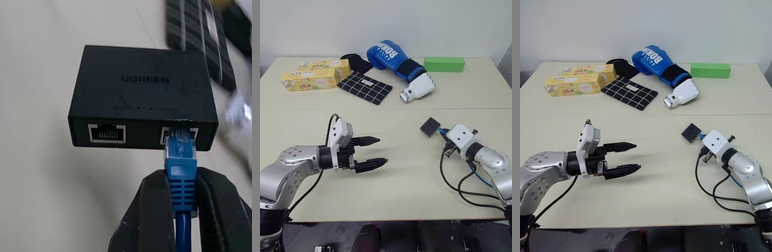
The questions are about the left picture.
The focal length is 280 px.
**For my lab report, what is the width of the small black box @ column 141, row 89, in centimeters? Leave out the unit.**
5.6

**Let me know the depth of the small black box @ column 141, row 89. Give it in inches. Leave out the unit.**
4.5

